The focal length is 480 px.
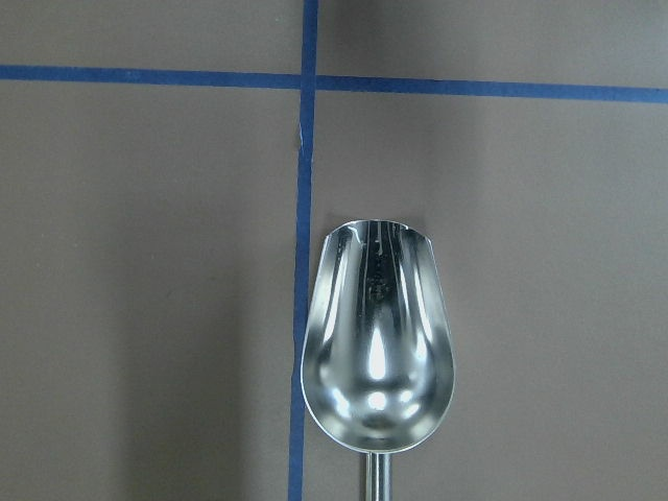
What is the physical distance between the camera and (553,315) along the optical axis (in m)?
0.349

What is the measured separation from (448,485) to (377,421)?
8.4 cm

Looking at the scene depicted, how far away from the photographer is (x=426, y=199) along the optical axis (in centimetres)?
34.3

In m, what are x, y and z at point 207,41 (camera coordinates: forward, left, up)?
(0.335, 0.089, 0.144)

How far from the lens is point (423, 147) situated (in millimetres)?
342

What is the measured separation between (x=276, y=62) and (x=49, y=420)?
0.984 feet

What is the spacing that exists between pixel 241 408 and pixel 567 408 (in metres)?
0.236

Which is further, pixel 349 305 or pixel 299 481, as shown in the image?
pixel 299 481

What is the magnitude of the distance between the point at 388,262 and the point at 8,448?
301mm

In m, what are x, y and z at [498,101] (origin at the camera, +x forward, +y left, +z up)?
(0.342, -0.115, 0.104)

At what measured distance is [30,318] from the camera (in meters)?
0.340

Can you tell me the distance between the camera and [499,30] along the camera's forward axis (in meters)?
0.340

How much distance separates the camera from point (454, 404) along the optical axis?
1.148 ft

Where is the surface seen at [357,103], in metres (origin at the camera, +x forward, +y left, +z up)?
(0.339, -0.016, 0.102)

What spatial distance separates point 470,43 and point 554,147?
0.313 feet

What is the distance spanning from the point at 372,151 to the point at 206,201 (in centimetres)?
12.2

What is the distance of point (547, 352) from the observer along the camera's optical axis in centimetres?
34.9

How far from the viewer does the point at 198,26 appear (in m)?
0.335

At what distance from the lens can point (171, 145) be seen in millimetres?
337
